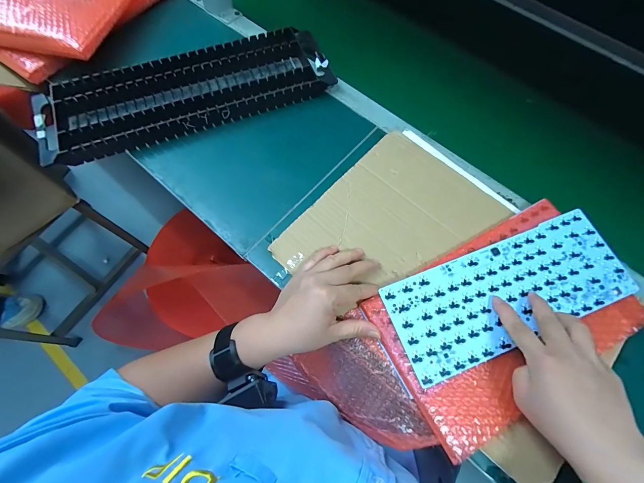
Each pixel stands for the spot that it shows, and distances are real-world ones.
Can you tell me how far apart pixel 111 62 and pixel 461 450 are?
75.3 cm

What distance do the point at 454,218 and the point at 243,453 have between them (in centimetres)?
38.2

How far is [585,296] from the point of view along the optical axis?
0.379 m

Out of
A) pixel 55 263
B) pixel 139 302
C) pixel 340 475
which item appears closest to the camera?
pixel 340 475

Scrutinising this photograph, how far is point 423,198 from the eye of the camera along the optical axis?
0.451 m

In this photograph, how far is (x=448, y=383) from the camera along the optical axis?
0.343 metres

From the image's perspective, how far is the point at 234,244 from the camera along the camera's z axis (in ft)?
1.373

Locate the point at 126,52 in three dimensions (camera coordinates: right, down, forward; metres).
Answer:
(-0.346, -0.333, 0.537)

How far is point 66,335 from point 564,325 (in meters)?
1.303

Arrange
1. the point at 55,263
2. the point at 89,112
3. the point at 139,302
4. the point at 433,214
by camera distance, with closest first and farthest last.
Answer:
the point at 433,214 < the point at 89,112 < the point at 139,302 < the point at 55,263

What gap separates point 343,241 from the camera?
1.368ft

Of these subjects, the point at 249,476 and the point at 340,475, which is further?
the point at 340,475

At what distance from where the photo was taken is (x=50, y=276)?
1.205 meters

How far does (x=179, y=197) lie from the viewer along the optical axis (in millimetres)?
439

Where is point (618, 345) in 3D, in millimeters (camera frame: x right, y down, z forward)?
(361, 126, 369)

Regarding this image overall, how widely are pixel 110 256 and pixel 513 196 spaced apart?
1.324m

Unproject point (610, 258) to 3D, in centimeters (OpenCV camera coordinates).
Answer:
(37.7, 2.2, 39.7)

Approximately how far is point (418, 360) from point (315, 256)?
17.5 cm

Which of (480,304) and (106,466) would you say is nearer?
(106,466)

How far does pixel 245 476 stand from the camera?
0.199 metres

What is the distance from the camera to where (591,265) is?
1.295 feet

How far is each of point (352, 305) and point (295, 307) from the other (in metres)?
0.077
